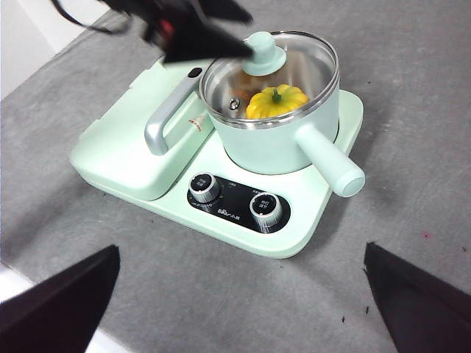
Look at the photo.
After going 0.6 metres forward, am I still short of the glossy yellow pumpkin? (Y/N) Answer: N
I want to point straight at the lid near column 310, row 69. In my camera view, up or down? Tell me briefly. Answer: Up in the wrist-cam view.
What's the left-right separation from the fingertips to the glossy yellow pumpkin in meters? Tell me briefly. Answer: About 0.040 metres to the right.
Tell me the distance from the viewpoint to the lid near column 310, row 69. In meters, please. Tell me briefly. Answer: Maybe 0.390 metres.
Find: distance between gripper tips and the chrome handle near column 157, row 146. In meters, please. Tell me briefly. Answer: Close to 0.311 metres.
